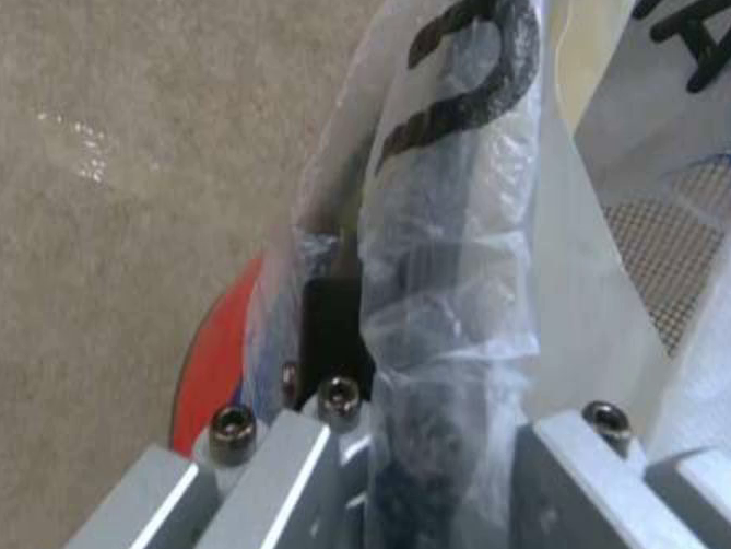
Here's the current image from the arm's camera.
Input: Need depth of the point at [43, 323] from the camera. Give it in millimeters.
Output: roughly 422 mm
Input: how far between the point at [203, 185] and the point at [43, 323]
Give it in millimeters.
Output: roughly 174 mm
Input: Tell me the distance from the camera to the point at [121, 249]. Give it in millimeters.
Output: roughly 468 mm
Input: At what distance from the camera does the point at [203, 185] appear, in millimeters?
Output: roughly 522 mm
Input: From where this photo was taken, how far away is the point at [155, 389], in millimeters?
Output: roughly 435 mm
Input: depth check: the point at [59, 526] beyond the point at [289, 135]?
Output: no
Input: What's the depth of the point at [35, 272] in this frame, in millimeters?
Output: roughly 434 mm
